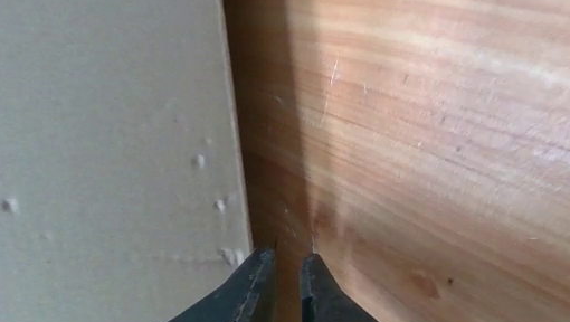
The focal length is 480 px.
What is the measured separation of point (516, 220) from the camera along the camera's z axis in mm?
106

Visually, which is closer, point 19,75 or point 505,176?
point 505,176

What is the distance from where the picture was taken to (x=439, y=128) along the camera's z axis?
12.0 cm

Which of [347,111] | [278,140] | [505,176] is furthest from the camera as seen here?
[278,140]

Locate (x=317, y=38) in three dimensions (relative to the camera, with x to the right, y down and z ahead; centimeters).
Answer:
(1.1, -3.8, 15.3)

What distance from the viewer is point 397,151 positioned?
13.2 centimetres

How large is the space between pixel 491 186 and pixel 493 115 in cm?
1.6

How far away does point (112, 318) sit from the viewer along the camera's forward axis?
6.29 inches

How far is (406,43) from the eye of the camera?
0.126 meters

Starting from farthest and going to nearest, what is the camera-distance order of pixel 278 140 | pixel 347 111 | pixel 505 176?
pixel 278 140
pixel 347 111
pixel 505 176

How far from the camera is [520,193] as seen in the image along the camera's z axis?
0.105 meters

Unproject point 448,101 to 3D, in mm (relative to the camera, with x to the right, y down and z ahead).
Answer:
(40, -15, 118)

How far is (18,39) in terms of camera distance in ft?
0.488

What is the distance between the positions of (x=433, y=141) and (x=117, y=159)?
0.325ft

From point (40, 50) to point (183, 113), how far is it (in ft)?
0.151

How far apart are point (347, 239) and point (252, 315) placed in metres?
0.063

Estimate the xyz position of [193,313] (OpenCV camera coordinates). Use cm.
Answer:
(-1.8, 3.0, 9.2)

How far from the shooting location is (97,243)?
156 millimetres

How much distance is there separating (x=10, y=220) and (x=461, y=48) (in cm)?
13.7

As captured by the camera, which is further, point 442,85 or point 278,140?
point 278,140

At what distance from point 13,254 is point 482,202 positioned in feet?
0.446

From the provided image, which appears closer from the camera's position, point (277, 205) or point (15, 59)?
point (15, 59)

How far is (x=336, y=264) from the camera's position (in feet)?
0.520
